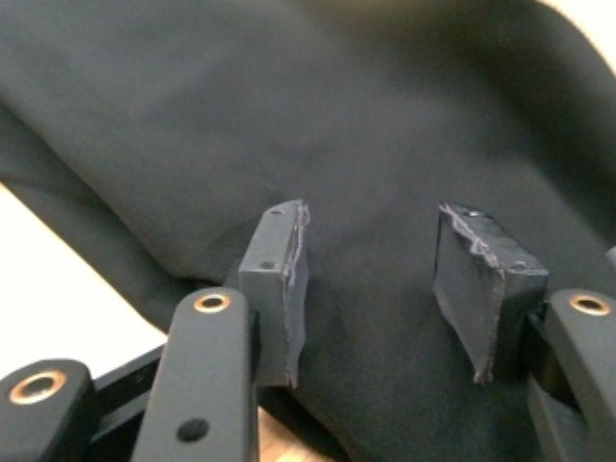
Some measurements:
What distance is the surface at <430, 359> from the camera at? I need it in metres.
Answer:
about 0.123 metres
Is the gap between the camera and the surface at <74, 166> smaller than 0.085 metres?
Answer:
no
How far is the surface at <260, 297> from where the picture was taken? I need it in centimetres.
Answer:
about 7.6 centimetres
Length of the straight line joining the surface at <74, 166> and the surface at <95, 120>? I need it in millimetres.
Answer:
about 23 millimetres
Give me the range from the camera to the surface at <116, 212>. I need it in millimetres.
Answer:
about 133 millimetres
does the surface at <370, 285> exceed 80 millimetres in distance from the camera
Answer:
yes
